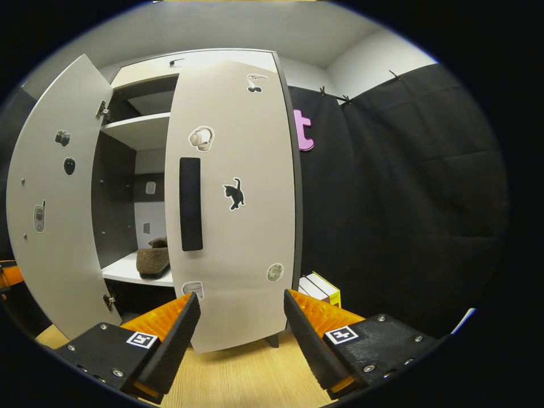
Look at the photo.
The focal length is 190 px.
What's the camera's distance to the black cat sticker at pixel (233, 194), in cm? Close to 32.3 centimeters.
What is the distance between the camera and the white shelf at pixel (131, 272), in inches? Around 13.2 inches.
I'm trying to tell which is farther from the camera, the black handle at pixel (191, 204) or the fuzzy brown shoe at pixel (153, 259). The more distant is the fuzzy brown shoe.
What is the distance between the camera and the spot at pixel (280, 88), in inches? About 15.3 inches from the camera.
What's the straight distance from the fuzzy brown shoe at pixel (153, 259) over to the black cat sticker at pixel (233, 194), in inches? ~10.3 inches
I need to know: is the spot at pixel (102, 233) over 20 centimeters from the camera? yes
